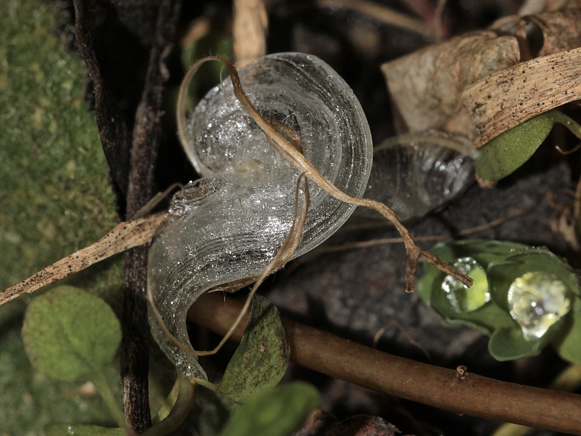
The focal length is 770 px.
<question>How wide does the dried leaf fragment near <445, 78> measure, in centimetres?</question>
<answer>1.1cm</answer>
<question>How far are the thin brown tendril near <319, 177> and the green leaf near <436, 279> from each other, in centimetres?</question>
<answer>2.1cm</answer>
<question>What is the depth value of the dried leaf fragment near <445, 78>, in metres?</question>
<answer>0.087m</answer>
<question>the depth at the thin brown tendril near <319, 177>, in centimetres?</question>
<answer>7.2cm</answer>
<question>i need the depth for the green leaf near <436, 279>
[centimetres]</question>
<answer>8.4cm</answer>
